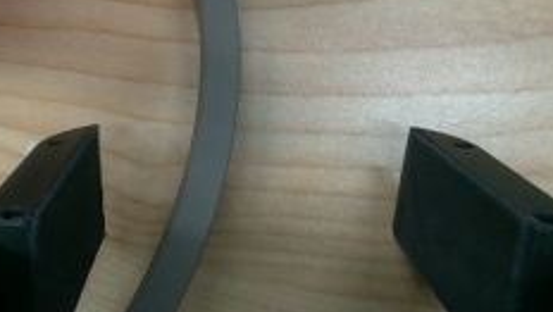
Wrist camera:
Q: The spot at pixel (187,215) and the spot at pixel (518,239): which one is nearer to the camera?
A: That's the spot at pixel (518,239).
Q: How far do you reckon the spot at pixel (187,215) is from the spot at pixel (487,158)?
A: Estimated: 1.9 in.
Q: Tell me how far into the scene the spot at pixel (280,27) sits, measured from the camera.
A: Around 4.8 in.
Q: Please estimate how far the spot at pixel (206,94) lies from the spot at pixel (518,239).
A: About 2.5 in.
